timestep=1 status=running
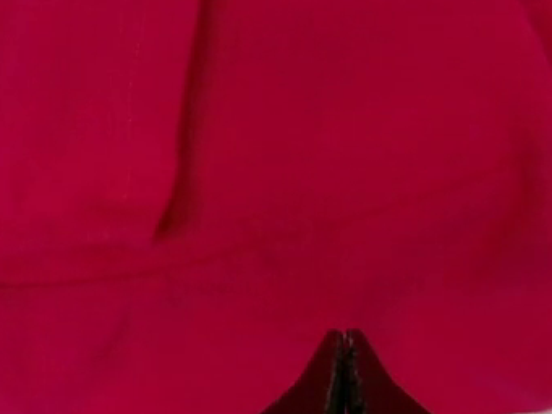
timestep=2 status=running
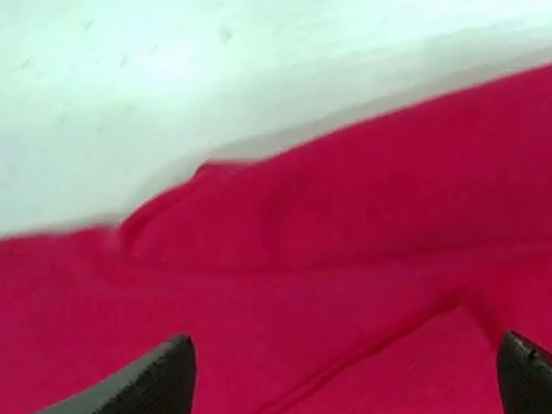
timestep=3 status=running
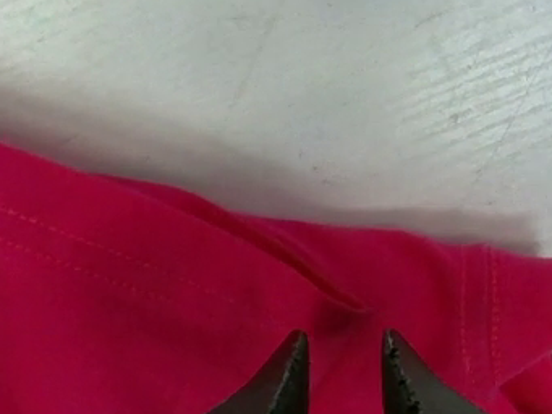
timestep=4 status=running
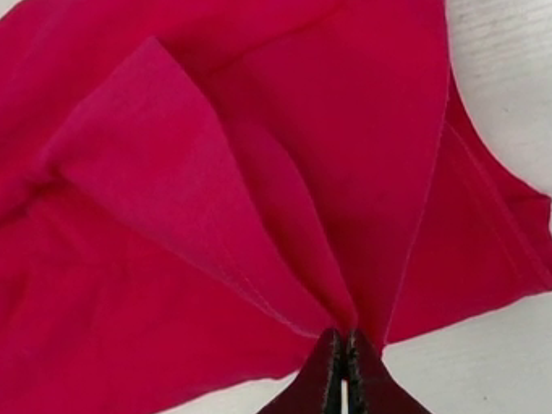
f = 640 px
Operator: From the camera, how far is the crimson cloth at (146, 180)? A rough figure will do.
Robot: 0.30 m
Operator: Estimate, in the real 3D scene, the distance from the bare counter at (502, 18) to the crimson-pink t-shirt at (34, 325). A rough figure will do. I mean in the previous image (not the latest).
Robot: 0.15 m
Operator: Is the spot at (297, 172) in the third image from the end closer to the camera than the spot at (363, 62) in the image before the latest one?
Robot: no
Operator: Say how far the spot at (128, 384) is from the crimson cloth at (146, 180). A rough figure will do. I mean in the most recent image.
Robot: 0.11 m
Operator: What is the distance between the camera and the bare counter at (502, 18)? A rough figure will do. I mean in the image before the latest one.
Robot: 0.15 m
